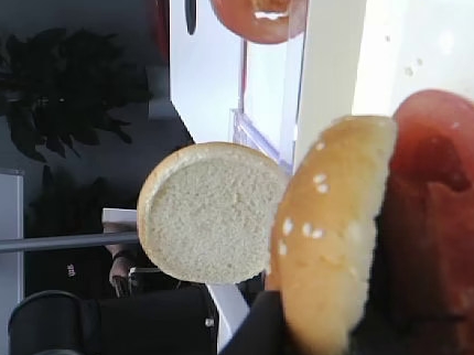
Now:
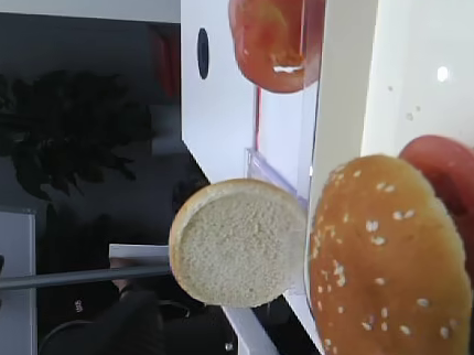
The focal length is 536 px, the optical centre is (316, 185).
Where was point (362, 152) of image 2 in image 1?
[352, 110]
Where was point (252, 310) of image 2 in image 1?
[237, 286]
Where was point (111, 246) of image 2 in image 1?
[105, 210]
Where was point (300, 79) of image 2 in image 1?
[285, 29]
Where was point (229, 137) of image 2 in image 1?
[216, 98]
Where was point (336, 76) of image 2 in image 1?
[325, 24]
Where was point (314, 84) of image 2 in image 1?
[300, 34]
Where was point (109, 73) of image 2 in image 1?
[105, 32]
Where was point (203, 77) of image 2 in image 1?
[190, 33]
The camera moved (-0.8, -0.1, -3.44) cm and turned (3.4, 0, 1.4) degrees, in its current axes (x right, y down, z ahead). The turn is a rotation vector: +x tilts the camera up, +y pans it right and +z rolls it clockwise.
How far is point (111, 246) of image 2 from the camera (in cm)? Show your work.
Same point in image 1: (105, 210)
Lens distortion: small
Corrected for the turn = (105, 210) rotated by (-3.4, 0, -1.4) degrees = (105, 247)
Parallax in x = 105 - 111 = -6 px, too small to triangulate
Depth by eye: about 178.1 cm
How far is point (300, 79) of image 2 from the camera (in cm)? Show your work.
Same point in image 1: (285, 29)
Lens distortion: small
Corrected for the turn = (285, 29) rotated by (-3.4, 0, -1.4) degrees = (282, 64)
Parallax in x = 282 - 300 = -18 px
Pixels from centre = 282 - 316 = -34 px
Depth = (focal length * move right - pixels from centre * move ahead) / parallax = (536 * (-0.8) - (-34) * (-3.44)) / (-18) = (-428.8 - 116.96) / (-18) = -545.76 / (-18) = 30.3 cm
